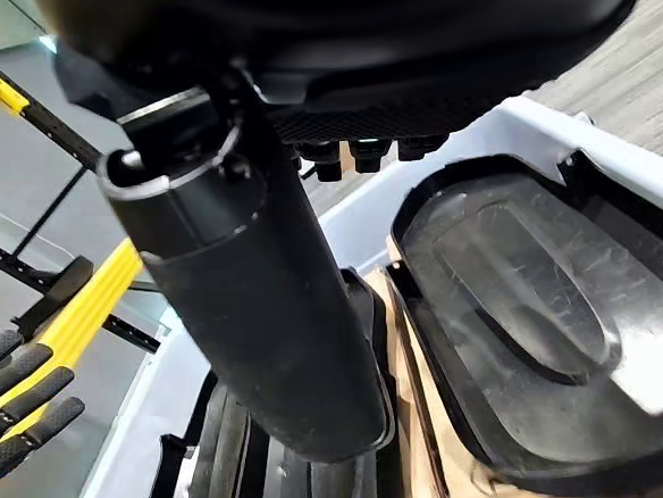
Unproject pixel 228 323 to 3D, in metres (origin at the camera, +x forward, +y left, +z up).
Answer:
(0.067, 0.020, -0.015)

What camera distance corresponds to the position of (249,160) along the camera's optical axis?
0.06m

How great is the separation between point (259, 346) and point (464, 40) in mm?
63

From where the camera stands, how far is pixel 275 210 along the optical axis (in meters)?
0.06

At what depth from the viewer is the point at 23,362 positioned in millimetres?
263

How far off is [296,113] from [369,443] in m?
0.09

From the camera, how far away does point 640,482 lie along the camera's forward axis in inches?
5.10

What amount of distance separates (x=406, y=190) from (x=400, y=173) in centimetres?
2.1

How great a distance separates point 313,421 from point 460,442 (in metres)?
0.15

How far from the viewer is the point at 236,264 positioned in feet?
0.20

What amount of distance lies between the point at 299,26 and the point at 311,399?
73 millimetres

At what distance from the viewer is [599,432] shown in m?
0.15

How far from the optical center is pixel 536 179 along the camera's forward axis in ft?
0.91

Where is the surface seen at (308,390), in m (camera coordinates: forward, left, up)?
(0.079, 0.006, -0.033)

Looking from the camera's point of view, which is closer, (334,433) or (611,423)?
(334,433)

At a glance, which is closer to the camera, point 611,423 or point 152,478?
point 611,423

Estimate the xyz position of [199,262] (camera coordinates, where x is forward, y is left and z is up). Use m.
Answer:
(0.060, 0.023, -0.002)

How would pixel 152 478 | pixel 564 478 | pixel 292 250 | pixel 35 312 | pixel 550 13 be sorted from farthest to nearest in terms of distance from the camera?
pixel 35 312 > pixel 152 478 > pixel 564 478 > pixel 292 250 > pixel 550 13

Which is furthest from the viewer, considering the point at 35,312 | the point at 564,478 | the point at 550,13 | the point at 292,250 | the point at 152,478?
the point at 35,312

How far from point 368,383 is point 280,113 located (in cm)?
6.9

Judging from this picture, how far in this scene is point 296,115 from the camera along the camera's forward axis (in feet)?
0.21

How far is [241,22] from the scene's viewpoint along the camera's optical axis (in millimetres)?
48

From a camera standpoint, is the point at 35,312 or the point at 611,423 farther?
the point at 35,312
